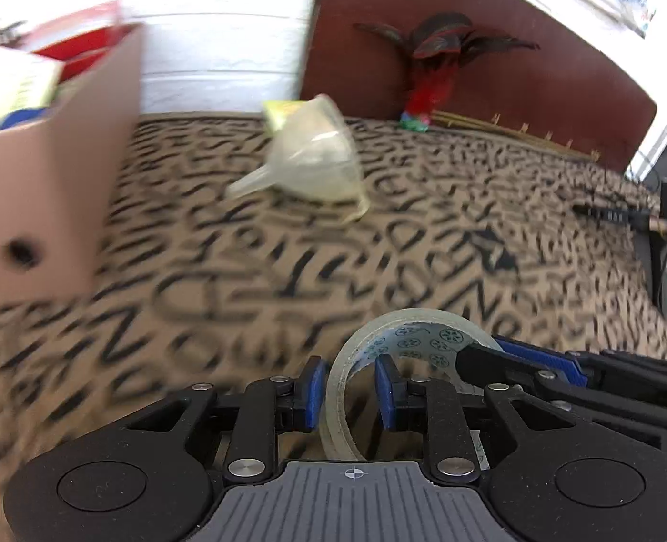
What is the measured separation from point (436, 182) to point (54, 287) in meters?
0.361

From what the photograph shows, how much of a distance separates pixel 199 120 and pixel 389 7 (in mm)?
271

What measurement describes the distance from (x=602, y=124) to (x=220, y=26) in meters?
0.758

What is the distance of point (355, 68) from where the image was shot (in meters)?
0.409

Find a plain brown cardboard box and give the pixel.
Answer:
(42, 194)

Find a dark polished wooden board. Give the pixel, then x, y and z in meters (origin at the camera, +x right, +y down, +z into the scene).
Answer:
(551, 65), at (0.366, -0.355, 0.447)

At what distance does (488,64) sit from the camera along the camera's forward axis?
0.435 metres

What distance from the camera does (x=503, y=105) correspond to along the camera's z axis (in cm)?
49.7

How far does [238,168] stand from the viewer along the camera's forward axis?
30.9 cm

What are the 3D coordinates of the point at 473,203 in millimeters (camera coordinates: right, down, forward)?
(150, -74, 357)

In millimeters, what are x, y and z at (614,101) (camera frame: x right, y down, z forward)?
(598, -374, 520)

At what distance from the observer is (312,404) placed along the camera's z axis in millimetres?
103

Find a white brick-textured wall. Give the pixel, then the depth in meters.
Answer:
(222, 46), 0.354 meters

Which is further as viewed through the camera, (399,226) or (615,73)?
(615,73)

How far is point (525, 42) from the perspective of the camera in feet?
1.234

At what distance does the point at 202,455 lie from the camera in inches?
2.96

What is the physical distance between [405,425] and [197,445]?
60 millimetres

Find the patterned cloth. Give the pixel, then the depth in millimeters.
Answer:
(289,288), 234 millimeters

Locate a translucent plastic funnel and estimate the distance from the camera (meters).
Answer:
(313, 159), 0.234 meters

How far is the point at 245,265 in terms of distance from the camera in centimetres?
23.6

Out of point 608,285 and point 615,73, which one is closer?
point 608,285

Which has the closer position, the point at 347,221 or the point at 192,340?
the point at 192,340

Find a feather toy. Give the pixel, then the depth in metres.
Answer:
(432, 70), 0.384 metres
